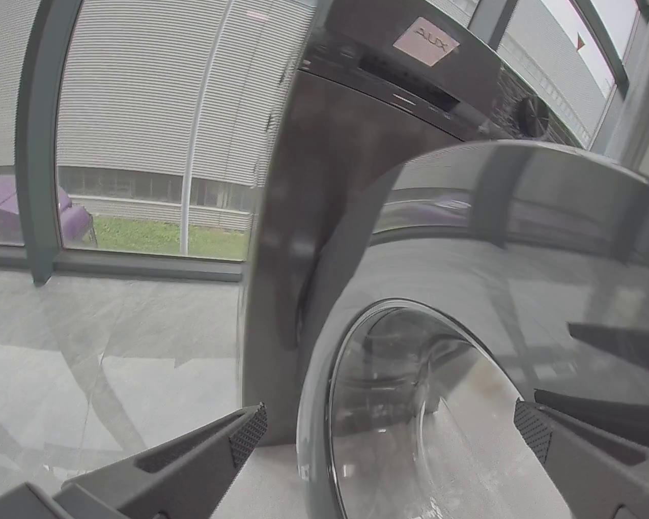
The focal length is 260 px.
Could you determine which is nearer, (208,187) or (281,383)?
(281,383)

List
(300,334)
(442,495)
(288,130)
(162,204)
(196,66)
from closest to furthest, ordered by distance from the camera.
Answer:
(288,130), (300,334), (442,495), (196,66), (162,204)

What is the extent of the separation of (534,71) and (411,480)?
1.793 meters

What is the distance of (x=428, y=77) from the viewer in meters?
0.217

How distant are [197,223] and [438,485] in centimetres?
117.5

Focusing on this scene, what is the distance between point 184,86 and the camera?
2.491ft

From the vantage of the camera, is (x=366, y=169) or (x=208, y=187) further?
(x=208, y=187)

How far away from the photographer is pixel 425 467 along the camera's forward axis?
0.553 m

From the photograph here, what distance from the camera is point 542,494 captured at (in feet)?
1.426

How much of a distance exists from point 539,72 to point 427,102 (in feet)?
4.664

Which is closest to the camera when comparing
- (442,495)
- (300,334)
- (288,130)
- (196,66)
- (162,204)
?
(288,130)

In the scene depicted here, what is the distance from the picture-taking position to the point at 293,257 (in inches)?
12.09

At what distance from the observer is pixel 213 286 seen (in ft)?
3.409

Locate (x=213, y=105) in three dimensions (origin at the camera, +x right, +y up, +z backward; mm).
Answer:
(-393, 514, -815)

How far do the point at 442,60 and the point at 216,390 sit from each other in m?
0.817

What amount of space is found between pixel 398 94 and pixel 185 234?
3.271 feet

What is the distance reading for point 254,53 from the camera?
0.759 meters

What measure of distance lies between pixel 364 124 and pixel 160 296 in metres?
0.961

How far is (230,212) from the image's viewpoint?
102.3 cm

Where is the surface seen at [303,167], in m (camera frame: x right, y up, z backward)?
(-0.023, 0.090, -0.257)

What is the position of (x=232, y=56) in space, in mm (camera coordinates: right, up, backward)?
(-330, 658, -747)

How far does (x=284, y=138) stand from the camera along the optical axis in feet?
0.785

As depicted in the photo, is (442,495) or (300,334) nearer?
(300,334)
